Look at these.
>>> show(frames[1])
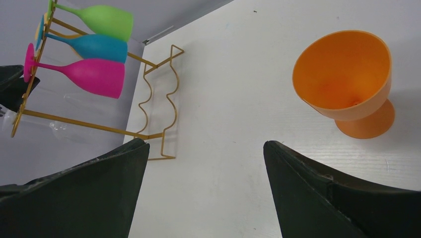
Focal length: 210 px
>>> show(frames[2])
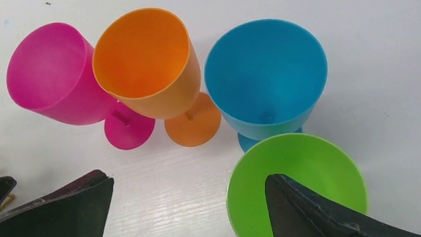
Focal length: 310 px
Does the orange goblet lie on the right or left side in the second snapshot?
Left.
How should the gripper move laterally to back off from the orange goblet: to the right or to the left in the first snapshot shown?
Left.
